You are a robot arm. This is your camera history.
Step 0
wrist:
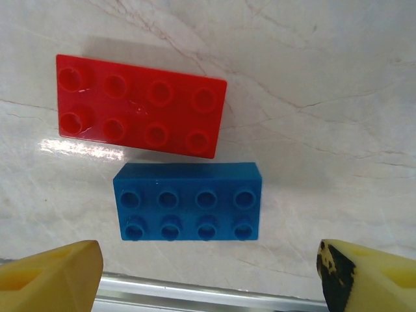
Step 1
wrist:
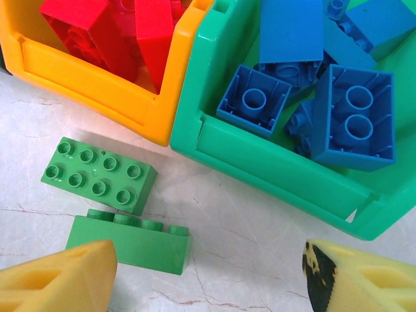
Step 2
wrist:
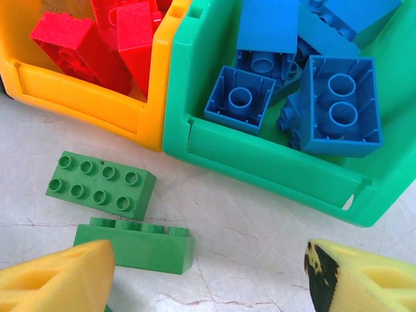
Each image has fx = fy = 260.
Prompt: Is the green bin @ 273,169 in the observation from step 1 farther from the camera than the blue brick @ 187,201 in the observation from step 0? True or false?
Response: True.

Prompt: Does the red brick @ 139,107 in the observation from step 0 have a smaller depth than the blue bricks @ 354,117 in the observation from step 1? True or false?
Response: True.

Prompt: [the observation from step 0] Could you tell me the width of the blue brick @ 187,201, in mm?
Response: 36 millimeters.

